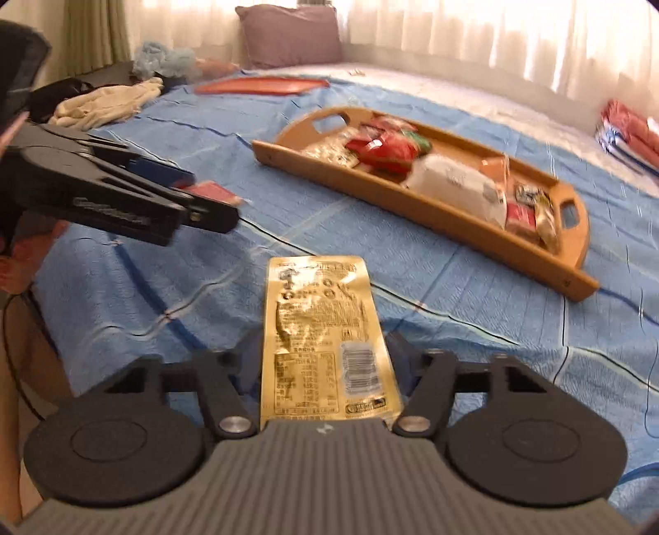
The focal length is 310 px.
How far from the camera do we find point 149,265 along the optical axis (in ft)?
0.64

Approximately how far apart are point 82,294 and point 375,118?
472 mm

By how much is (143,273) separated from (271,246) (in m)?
0.09

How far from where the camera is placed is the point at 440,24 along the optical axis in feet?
3.80

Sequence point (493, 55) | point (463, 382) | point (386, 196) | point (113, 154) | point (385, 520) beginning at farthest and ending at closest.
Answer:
point (493, 55)
point (386, 196)
point (113, 154)
point (463, 382)
point (385, 520)

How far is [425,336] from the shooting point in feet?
0.55

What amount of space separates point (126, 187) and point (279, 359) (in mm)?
106

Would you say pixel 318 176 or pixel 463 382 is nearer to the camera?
pixel 463 382

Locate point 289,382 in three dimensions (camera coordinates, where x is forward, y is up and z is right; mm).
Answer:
(126, -52, -16)

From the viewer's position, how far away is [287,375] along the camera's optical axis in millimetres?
128

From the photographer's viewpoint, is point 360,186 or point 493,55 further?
point 493,55

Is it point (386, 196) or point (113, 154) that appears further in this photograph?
point (386, 196)

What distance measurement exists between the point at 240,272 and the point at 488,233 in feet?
0.63

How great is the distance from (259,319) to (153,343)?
0.202 feet

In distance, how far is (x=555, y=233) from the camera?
23.3 centimetres

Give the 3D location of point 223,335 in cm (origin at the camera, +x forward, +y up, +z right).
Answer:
(15.9, -4.0, -5.6)

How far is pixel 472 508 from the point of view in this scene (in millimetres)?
32

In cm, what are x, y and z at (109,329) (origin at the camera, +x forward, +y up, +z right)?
(13.8, -3.7, -12.2)

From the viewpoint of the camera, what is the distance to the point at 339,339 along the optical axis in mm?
143

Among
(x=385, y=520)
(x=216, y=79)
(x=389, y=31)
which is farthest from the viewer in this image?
(x=389, y=31)

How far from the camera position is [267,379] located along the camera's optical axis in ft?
0.41

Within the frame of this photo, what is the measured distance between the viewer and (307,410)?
4.61 inches

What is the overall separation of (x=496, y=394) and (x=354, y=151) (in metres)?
0.32
